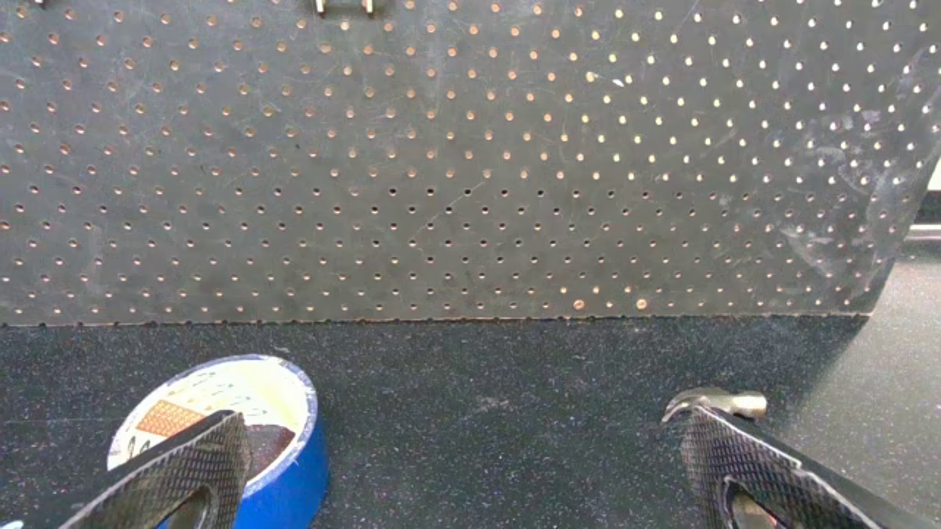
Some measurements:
Measured left/right from the fingertips, the tape sits 0.12 m left.
In the pointing direction, the distance still to close between the jaws and the pegboard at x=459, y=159 is 0.24 m.
The lateral offset of the pegboard from the gripper fingertips is 0.01 m left.
